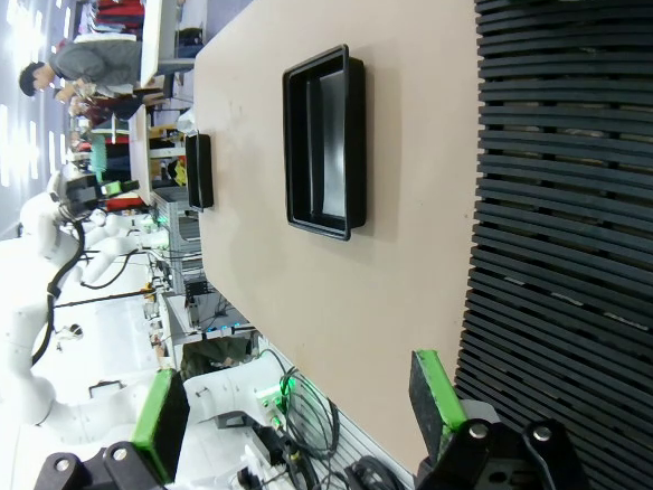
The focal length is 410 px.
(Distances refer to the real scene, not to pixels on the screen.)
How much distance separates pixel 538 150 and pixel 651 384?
5.88 inches

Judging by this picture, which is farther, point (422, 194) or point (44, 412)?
point (44, 412)

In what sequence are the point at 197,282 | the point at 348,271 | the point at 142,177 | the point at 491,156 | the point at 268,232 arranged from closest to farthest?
1. the point at 491,156
2. the point at 348,271
3. the point at 268,232
4. the point at 142,177
5. the point at 197,282

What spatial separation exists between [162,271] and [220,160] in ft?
6.880

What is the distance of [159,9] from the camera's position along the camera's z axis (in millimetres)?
1548

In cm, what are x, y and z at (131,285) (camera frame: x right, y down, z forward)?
(-145.9, 29.6, 277.7)

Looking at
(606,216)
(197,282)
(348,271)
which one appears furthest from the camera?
(197,282)

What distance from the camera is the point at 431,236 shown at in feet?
1.084

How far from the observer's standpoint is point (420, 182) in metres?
0.333

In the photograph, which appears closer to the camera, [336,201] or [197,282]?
[336,201]

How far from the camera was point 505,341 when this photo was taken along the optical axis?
0.248 meters

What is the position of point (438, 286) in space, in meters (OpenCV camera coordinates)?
(0.094, 0.035, 0.329)

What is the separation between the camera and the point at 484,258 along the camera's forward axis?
0.262 m

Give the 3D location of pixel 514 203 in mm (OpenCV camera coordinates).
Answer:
(120, -28, 239)

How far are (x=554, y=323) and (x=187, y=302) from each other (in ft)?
9.452

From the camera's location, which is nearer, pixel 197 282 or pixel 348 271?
pixel 348 271

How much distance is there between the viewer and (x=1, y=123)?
3340mm

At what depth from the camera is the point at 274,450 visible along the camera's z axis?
1.060 metres

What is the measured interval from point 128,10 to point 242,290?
477.8cm

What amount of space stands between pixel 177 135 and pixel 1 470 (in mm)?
3146

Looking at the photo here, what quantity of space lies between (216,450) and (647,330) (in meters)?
3.651

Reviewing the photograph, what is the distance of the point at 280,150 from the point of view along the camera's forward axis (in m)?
0.560

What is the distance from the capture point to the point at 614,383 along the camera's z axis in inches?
7.04
